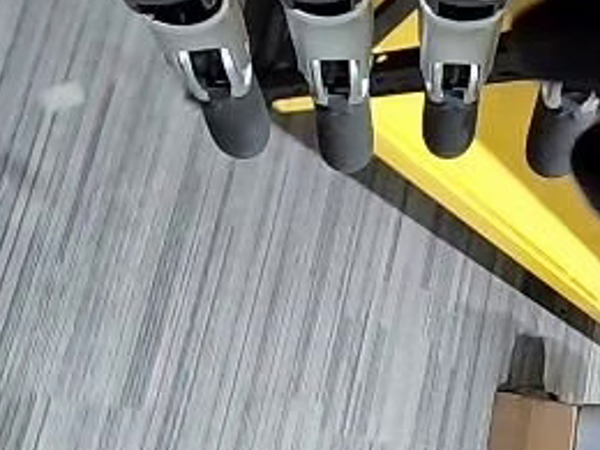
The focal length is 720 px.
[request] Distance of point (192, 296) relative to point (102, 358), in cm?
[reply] ~10.4 cm.
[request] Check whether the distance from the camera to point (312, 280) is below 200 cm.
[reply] Yes.
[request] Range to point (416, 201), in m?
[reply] ~0.939 m.
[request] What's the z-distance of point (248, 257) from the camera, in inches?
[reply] ~29.5 in.
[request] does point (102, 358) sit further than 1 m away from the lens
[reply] No.
